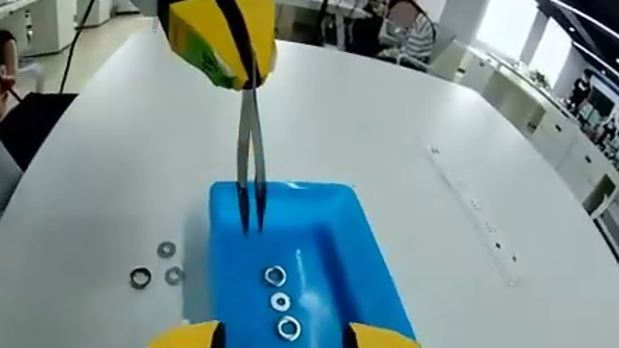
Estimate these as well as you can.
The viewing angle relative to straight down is 52 degrees.
